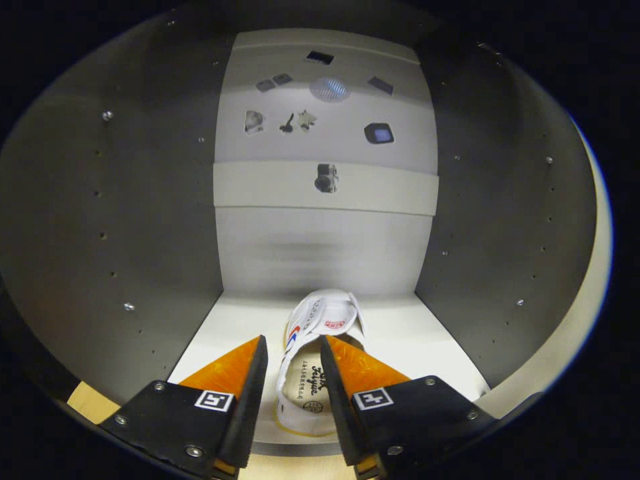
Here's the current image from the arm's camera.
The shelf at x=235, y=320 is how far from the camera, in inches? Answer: Its depth is about 10.4in.
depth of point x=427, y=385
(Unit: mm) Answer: Approximately 65mm.
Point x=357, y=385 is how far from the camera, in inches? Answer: About 3.1in.
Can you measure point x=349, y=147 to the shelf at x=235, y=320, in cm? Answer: I get 32.6cm.
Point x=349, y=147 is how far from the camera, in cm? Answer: Looks like 29.5cm.
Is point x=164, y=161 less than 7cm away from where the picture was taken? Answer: nope
